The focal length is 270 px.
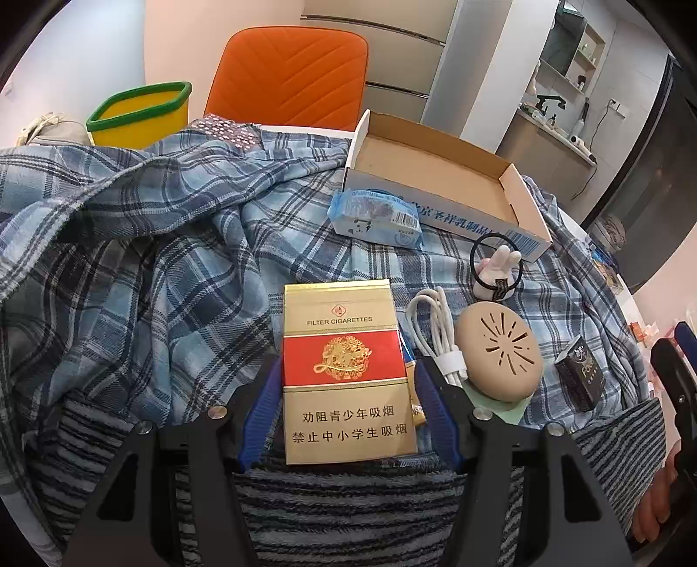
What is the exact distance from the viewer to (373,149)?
318mm

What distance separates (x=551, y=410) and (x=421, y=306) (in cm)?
15.0

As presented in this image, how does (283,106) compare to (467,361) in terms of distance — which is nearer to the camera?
(467,361)

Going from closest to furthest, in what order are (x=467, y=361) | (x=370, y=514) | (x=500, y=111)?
(x=370, y=514)
(x=467, y=361)
(x=500, y=111)

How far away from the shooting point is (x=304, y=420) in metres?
0.101

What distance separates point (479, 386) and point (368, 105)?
101.9 cm

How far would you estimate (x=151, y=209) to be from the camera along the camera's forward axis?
133 millimetres

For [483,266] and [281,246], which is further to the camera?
[483,266]

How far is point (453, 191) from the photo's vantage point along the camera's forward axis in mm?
303

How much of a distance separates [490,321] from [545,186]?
1649 millimetres

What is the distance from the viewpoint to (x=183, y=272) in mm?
159

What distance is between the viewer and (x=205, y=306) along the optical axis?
15.9 cm

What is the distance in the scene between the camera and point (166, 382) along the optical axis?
0.383 feet

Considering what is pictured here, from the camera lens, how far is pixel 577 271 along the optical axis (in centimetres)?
25.6

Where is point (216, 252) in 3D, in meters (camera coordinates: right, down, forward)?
(-0.095, -0.028, 0.178)

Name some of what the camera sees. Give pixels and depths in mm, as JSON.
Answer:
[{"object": "blue tissue pack", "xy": [375, 216], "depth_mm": 206}, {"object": "plaid shirt", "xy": [166, 244], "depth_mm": 151}, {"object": "cardboard box", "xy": [436, 183], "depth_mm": 302}]

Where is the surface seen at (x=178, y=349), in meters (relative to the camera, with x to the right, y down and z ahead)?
(-0.098, 0.034, 0.131)
